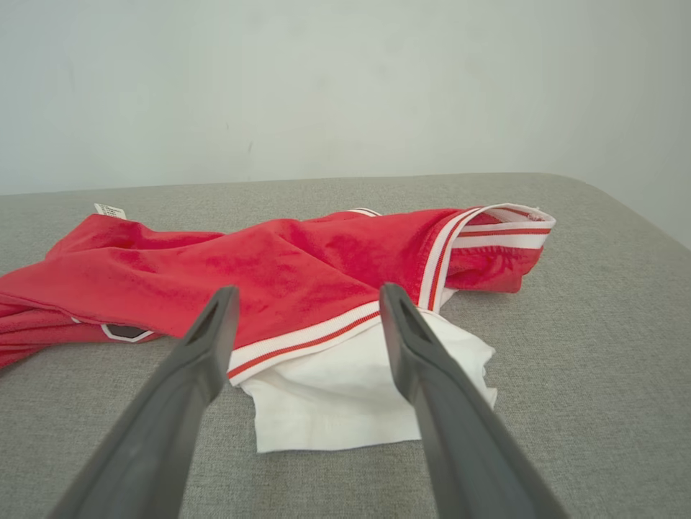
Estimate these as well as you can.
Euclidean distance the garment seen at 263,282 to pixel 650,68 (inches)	26.7
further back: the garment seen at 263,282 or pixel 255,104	pixel 255,104
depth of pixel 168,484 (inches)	2.3
